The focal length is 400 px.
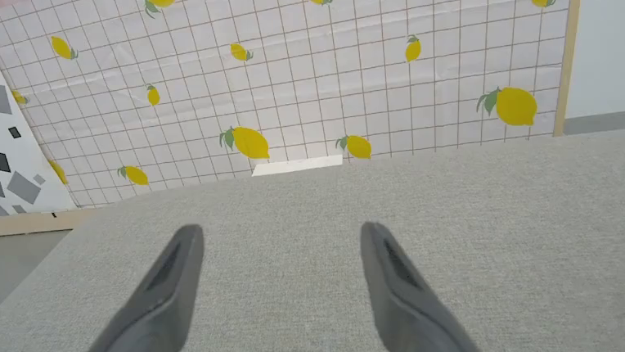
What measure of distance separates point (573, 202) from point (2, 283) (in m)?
1.311

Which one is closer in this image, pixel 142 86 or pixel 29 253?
pixel 142 86

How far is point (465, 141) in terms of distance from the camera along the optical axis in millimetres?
965

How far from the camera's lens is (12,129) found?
103.2cm

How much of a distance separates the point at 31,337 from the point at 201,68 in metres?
0.737

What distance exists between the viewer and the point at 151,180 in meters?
1.086

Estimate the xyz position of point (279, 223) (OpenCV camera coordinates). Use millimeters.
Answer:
(-31, 43, 368)

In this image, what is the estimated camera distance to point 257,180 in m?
0.466

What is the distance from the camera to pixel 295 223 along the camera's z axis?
14.26 inches

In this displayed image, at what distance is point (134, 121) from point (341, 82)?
0.528 m

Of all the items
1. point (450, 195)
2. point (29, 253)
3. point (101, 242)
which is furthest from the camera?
point (29, 253)

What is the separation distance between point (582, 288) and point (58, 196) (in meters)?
1.295

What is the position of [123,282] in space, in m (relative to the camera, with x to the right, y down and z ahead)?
(-0.167, 0.094, 0.332)

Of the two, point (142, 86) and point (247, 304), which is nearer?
point (247, 304)

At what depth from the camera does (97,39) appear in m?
0.899

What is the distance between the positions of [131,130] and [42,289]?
2.385 ft

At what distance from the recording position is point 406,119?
964mm

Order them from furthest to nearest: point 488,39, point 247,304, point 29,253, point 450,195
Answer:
point 29,253
point 488,39
point 450,195
point 247,304

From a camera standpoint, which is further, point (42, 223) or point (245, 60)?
point (42, 223)

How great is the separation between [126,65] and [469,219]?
2.878 ft

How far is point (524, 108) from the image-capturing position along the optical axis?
0.938 m

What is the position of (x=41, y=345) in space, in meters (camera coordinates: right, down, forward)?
(-0.215, 0.134, 0.282)

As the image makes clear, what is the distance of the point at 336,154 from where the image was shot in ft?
3.320
